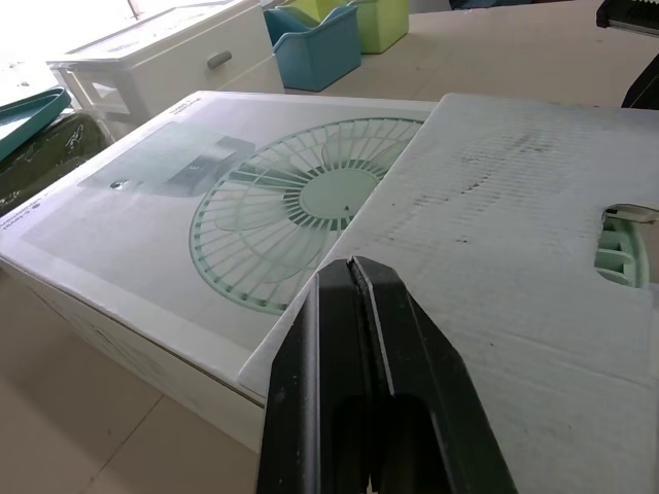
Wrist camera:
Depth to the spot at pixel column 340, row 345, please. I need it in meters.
0.063
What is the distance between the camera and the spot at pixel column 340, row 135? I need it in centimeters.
17.7
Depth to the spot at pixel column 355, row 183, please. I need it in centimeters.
15.6
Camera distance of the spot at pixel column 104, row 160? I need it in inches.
8.3
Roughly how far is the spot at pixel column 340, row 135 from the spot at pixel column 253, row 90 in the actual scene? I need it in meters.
0.269
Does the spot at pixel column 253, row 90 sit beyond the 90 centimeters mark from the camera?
no
